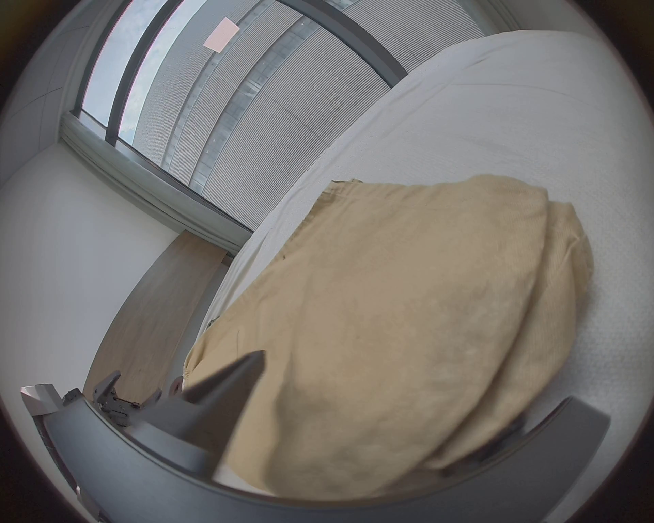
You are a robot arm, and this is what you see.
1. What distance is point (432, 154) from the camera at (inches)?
about 4.9 in
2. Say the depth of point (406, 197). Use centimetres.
about 13.5 cm
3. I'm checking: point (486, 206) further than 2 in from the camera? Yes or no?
yes
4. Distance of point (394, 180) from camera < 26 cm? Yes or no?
yes
